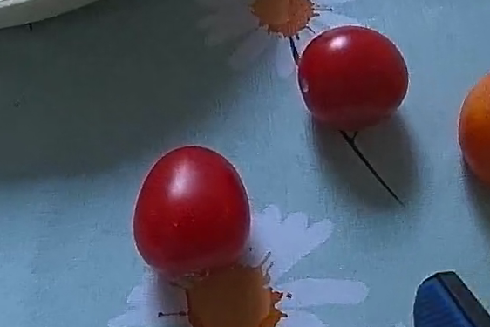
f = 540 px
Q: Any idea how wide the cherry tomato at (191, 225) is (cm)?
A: Looks like 3 cm.
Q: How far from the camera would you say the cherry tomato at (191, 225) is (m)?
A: It's 0.13 m away.
